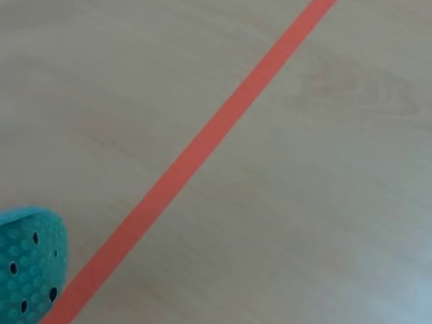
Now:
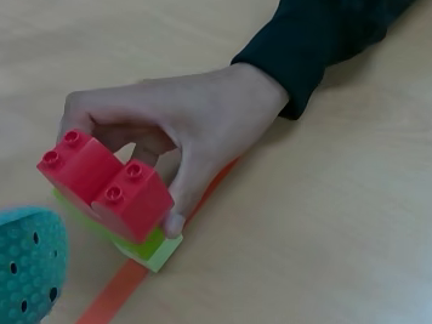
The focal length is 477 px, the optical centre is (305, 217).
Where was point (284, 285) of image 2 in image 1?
[268, 266]
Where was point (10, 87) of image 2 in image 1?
out of view
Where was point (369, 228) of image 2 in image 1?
[354, 210]
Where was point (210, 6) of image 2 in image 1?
out of view
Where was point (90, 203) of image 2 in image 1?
moved
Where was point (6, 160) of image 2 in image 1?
out of view
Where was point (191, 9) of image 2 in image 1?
out of view
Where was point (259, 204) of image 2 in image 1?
[243, 184]
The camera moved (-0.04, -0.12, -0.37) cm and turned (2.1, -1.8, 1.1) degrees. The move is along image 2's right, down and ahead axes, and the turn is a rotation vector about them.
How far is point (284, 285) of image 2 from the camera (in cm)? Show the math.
In image 1: (268, 266)
Lens distortion: small
Corrected for the turn = (268, 266) rotated by (-2.1, 1.8, -1.1) degrees = (284, 284)
Parallax in y = 284 - 285 = -1 px, too small to triangulate
Estimated depth ~ 32.6 cm
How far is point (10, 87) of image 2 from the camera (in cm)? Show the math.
In image 1: out of view, so can't triangulate
Estimated depth ~ 44.7 cm
